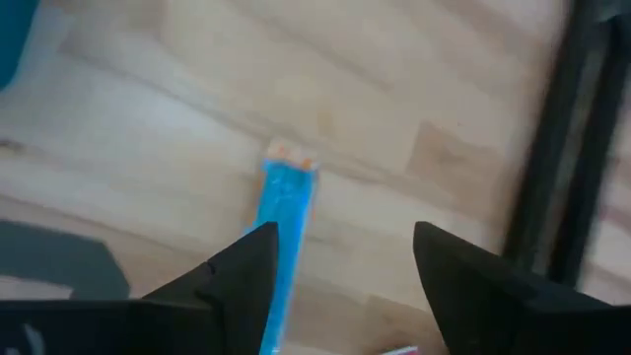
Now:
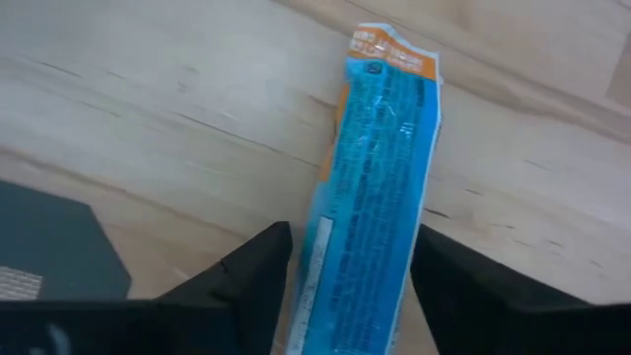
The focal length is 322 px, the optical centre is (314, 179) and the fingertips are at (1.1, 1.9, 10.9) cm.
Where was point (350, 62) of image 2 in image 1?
[266, 161]
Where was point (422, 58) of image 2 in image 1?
[300, 158]
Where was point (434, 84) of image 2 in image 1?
[309, 173]
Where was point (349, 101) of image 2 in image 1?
[266, 183]
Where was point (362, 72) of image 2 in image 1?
[273, 167]
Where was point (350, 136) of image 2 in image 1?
[266, 202]
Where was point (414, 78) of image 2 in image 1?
[300, 170]
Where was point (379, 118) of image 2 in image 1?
[282, 192]
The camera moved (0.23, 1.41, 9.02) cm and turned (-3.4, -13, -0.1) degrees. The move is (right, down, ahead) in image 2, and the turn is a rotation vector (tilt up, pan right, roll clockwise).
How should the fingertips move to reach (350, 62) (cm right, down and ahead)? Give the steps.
Same point in image 1: (266, 161)
Lens distortion: small
With the camera's turn undone = (266, 161) rotated by (3.4, 13, 0.1) degrees = (339, 142)
Parallax in y = 142 - 62 = 80 px
Pixels from centre = 142 - 179 = -37 px
Depth = (focal length × move down - pixels from centre × move ahead) / parallax = (322 × 1.41 - (-37) × 9.02) / 80 = (454.02 - (-333.74)) / 80 = 787.76 / 80 = 9.8 cm
Right of the camera = (x - centre x) × depth / focal length = (350 - 314) × 9.8 / 322 = 1.1 cm
Down from the camera = (y - centre y) × depth / focal length = (62 - 179) × 9.8 / 322 = -3.6 cm
From the fingertips = (right, down, depth) - fingertips = (1.1, -3.6, 9.8) - (1.1, 1.9, 10.9) = (0.0, -5.5, -1.1) cm
Would closing now pinch that exact spot? no
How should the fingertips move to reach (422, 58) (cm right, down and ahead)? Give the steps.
Same point in image 1: (300, 158)
Lens distortion: small
With the camera's turn undone = (300, 158) rotated by (3.4, 13, 0.1) degrees = (374, 138)
Parallax in y = 138 - 58 = 80 px
Pixels from centre = 138 - 179 = -41 px
Depth = (focal length × move down - pixels from centre × move ahead) / parallax = (322 × 1.41 - (-41) × 9.02) / 80 = (454.02 - (-369.82)) / 80 = 823.84 / 80 = 10.3 cm
Right of the camera = (x - centre x) × depth / focal length = (422 - 314) × 10.3 / 322 = 3.5 cm
Down from the camera = (y - centre y) × depth / focal length = (58 - 179) × 10.3 / 322 = -3.9 cm
From the fingertips = (right, down, depth) - fingertips = (3.5, -3.9, 10.3) - (1.1, 1.9, 10.9) = (2.4, -5.8, -0.6) cm
Would closing now pinch that exact spot? no
